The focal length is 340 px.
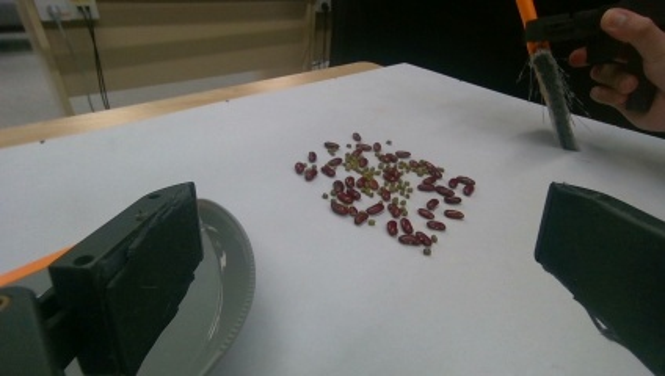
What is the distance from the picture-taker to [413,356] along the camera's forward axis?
0.588 ft

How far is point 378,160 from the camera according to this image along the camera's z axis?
349mm

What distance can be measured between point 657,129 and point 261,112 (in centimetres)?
43.5

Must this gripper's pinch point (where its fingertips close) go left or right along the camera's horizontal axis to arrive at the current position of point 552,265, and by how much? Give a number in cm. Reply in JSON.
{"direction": "right", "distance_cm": 4.7}

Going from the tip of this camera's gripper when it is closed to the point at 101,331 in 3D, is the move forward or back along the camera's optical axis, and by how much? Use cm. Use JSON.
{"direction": "back", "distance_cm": 5.5}

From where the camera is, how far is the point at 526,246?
256 millimetres

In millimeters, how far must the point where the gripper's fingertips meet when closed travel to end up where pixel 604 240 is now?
63

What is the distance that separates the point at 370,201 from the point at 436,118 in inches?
8.70

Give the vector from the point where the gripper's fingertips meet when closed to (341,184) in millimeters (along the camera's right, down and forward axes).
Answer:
(-2, -5, 190)

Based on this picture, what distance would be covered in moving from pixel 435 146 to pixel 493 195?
94 mm

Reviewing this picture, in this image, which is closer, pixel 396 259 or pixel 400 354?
pixel 400 354

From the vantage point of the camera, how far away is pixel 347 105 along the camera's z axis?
1.538ft

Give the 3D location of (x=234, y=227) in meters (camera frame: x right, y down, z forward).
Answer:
(-0.060, 0.025, 0.210)

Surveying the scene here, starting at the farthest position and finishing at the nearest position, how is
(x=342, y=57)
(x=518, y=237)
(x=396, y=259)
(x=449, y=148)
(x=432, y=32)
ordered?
(x=342, y=57) > (x=432, y=32) > (x=449, y=148) > (x=518, y=237) > (x=396, y=259)

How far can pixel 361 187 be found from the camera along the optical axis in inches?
11.98

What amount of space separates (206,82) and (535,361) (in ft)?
5.337

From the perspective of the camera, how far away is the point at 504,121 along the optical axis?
0.462 meters

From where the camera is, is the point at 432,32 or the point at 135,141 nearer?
the point at 135,141

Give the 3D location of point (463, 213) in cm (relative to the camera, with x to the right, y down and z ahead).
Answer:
(10.9, 2.2, 28.4)

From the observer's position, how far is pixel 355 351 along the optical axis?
179mm

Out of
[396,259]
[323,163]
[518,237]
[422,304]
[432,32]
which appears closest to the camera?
[422,304]

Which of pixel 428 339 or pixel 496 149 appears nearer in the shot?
pixel 428 339

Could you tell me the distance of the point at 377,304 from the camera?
204 millimetres

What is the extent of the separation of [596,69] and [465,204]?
0.252 meters

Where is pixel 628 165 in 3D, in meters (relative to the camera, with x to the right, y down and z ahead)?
(0.331, -0.026, 0.379)

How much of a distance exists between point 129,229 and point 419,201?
25.5 cm

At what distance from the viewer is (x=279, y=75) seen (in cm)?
175.9
